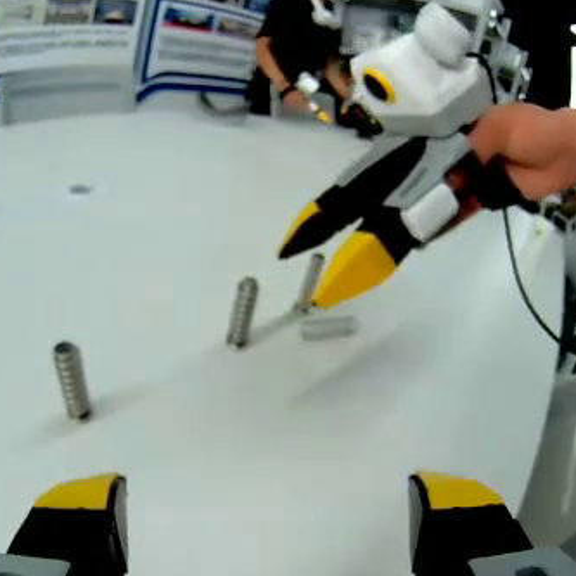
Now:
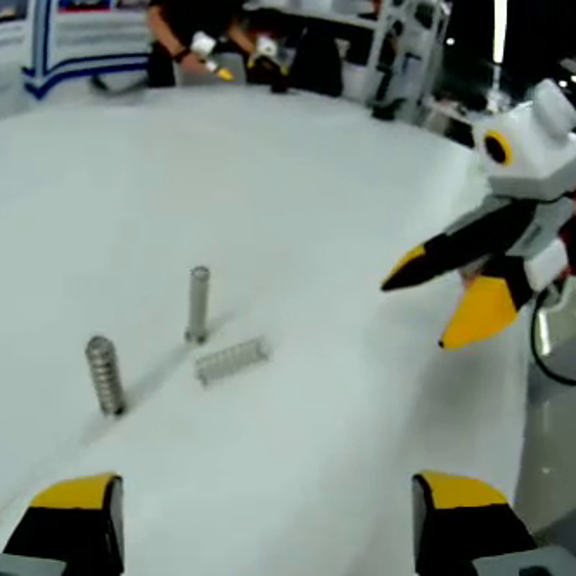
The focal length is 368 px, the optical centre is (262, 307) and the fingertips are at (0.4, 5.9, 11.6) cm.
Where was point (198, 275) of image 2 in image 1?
[315, 261]
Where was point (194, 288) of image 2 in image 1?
[311, 269]
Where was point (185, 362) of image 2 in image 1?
[294, 322]
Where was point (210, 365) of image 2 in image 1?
[311, 329]
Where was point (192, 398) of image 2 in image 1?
[295, 351]
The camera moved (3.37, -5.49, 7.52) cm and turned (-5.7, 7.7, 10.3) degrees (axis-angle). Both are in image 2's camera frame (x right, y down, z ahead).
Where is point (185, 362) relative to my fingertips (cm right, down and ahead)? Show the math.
In image 1: (294, 322)
Lens distortion: small
With the camera's turn undone = (294, 322) rotated by (5.7, -7.7, -10.3) degrees = (244, 284)
Parallax in y = 284 - 362 = -78 px
Pixels from centre = 284 - 307 = -23 px
Depth = (focal length * move down - pixels from centre * move ahead) / parallax = (368 * (-5.49) - (-23) * 7.52) / (-78) = (-2020.32 - (-172.96)) / (-78) = -1847.36 / (-78) = 23.7 cm
Right of the camera = (x - centre x) * depth / focal length = (185 - 262) * 23.7 / 368 = -5.0 cm
Down from the camera = (y - centre y) * depth / focal length = (362 - 307) * 23.7 / 368 = 3.5 cm
Offset = (right, down, depth) - fingertips = (-5.0, 3.5, 23.7) - (0.4, 5.9, 11.6) = (-5.4, -2.4, 12.1) cm
Would closing now pinch that exact spot? no
